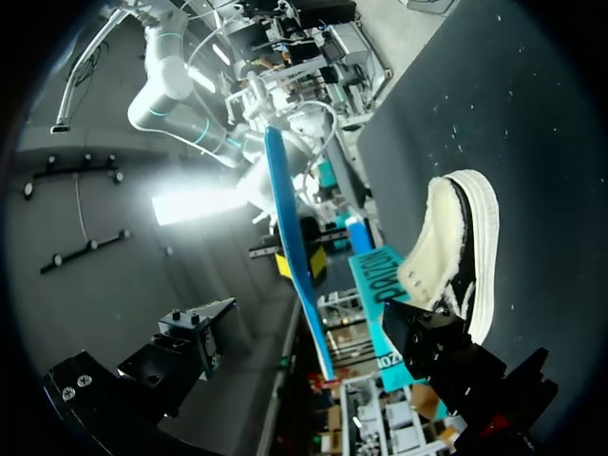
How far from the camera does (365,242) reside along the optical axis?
148.7 centimetres

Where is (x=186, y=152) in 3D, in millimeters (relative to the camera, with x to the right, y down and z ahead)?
(-1965, -1293, 2578)

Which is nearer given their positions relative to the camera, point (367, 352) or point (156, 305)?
point (156, 305)

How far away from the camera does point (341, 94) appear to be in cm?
252.2

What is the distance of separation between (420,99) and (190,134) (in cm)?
58.0

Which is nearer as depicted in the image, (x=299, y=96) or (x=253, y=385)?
(x=253, y=385)

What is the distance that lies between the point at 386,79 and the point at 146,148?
2.804 metres

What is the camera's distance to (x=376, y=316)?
14.14 inches

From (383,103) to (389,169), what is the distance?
0.553 feet

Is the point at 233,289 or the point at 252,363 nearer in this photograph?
the point at 252,363

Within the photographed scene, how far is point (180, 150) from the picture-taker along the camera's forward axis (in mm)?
2447

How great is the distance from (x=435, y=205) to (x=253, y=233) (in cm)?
473.2

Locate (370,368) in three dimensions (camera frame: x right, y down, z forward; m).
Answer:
(0.842, 1.885, 2.264)

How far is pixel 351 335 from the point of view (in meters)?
3.372

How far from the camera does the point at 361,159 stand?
682mm

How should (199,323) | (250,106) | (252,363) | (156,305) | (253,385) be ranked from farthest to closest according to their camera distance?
(252,363)
(253,385)
(156,305)
(250,106)
(199,323)

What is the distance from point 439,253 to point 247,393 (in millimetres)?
3237

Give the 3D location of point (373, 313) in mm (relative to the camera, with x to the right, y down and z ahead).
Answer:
(130, 164, 372)

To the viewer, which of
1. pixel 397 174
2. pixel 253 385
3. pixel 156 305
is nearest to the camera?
pixel 397 174

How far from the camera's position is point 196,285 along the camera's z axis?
2.478 metres

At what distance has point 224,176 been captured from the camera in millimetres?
3706

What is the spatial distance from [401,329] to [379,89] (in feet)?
6.854

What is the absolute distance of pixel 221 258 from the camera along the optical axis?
3255 mm
